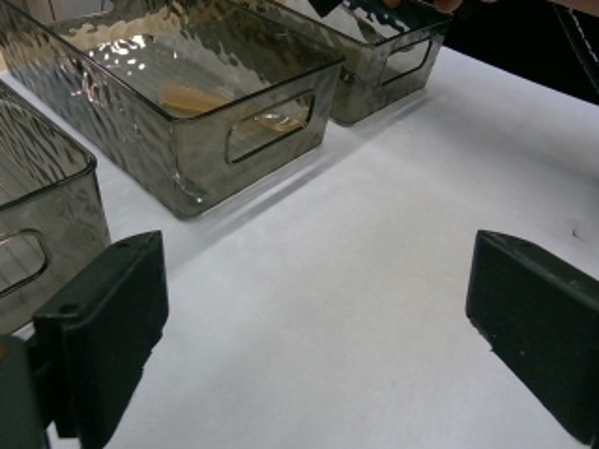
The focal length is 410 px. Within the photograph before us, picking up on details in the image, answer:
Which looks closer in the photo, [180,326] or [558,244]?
[180,326]

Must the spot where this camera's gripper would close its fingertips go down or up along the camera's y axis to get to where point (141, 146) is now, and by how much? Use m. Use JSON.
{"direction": "up", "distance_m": 0.056}

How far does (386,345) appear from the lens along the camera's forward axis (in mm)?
225

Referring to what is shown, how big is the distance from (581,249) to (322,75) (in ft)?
0.75

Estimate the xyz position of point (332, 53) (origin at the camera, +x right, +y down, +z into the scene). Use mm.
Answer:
(24, -128, 304)

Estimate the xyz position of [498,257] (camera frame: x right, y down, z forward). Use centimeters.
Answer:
(4.1, 0.7, 8.5)

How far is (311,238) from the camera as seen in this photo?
272mm

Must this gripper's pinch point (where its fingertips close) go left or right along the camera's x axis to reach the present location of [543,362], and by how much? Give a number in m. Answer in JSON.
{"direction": "right", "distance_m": 0.039}

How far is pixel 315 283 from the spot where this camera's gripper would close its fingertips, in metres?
0.14

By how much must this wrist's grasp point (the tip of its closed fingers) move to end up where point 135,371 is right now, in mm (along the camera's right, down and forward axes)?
(-38, 21, -35)

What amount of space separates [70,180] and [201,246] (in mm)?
97

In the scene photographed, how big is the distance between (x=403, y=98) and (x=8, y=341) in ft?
1.41

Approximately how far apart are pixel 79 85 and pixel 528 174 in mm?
369

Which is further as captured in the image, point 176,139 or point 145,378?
point 176,139

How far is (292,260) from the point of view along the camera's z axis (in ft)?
0.84

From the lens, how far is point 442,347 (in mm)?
230

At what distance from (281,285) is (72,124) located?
0.21 metres

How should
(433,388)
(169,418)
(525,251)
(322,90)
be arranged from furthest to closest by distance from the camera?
(322,90) → (433,388) → (169,418) → (525,251)

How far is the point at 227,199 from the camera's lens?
0.28m

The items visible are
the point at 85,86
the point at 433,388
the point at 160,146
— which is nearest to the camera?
the point at 433,388

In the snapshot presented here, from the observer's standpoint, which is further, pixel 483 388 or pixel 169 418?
pixel 483 388

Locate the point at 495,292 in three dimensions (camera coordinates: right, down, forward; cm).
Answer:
(4.1, 1.4, 8.7)

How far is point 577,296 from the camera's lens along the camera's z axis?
6.7cm

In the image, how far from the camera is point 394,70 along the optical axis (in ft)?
1.23

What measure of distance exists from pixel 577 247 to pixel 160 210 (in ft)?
0.99

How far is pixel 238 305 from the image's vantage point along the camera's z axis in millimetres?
227

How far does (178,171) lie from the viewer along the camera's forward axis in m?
0.23
